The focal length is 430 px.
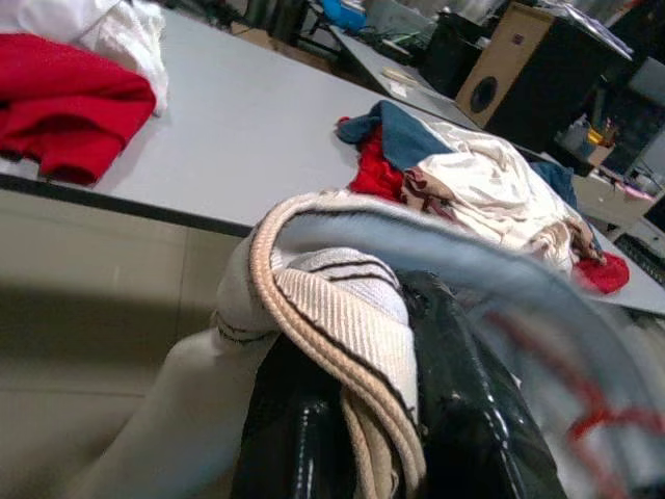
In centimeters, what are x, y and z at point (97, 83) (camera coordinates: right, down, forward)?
(-22.5, -15.5, 39.9)

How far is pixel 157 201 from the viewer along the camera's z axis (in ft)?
1.20

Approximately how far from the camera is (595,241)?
73.0 cm

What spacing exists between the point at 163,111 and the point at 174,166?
10.7cm

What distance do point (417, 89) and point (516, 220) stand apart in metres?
0.87

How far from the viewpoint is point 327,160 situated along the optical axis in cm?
60.3

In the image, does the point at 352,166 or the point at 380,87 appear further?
the point at 380,87

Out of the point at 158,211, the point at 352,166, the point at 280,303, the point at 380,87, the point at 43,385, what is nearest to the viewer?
the point at 280,303

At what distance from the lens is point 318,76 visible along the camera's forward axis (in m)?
0.97

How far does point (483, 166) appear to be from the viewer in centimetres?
66.8

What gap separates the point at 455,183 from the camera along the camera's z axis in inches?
23.19

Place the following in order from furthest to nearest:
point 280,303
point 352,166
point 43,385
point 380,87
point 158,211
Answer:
point 380,87, point 43,385, point 352,166, point 158,211, point 280,303

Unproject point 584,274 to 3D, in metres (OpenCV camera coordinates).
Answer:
(0.389, 0.041, 0.662)

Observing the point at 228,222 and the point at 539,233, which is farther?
the point at 539,233

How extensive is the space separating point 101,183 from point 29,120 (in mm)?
67

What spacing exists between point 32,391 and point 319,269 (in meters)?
1.07

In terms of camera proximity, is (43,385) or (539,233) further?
(43,385)

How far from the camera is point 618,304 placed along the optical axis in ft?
2.14

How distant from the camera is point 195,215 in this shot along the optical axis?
0.37 metres

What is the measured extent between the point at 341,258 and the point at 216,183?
381 millimetres

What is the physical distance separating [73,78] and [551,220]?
0.66 meters

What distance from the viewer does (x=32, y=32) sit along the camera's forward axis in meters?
0.45

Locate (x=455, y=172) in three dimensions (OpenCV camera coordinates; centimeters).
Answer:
(17.3, -11.1, 61.5)
